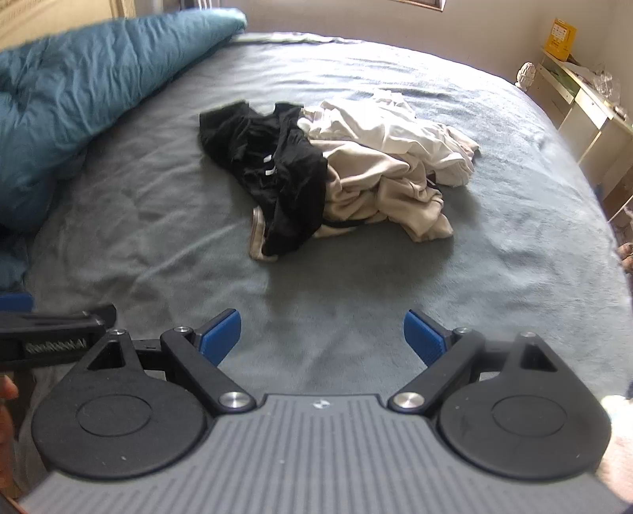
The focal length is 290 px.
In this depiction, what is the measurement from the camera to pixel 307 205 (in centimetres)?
44.3

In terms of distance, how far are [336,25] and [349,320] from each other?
1.753 meters

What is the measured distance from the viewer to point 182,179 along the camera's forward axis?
55.0 cm

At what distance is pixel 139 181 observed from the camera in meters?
0.542

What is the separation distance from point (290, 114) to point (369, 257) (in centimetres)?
36.1

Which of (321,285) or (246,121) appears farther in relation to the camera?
(246,121)

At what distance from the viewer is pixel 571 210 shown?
58.5 cm

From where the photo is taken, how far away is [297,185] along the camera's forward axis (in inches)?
17.52

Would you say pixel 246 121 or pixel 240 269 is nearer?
pixel 240 269

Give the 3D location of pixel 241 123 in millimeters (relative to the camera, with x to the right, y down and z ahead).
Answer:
(-163, -252, 564)

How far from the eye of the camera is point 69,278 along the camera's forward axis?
0.412m

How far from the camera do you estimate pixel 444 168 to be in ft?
1.740

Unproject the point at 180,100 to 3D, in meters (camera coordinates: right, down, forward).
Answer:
(-0.402, -0.415, 0.708)

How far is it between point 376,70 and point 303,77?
0.829 ft

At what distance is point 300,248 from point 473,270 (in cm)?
30.7

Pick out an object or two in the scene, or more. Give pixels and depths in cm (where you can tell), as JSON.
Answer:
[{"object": "bunched teal duvet", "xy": [71, 98]}, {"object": "crumpled black garment", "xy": [277, 170], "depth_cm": 47.3}, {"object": "beige garment", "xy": [379, 185], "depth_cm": 46.4}, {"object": "yellow box", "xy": [561, 34]}, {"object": "grey-green bed", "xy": [495, 253], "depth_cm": 49.7}]

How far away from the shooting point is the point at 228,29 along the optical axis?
86.5 cm

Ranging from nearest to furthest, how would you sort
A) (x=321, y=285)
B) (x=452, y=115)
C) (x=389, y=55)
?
(x=321, y=285)
(x=452, y=115)
(x=389, y=55)
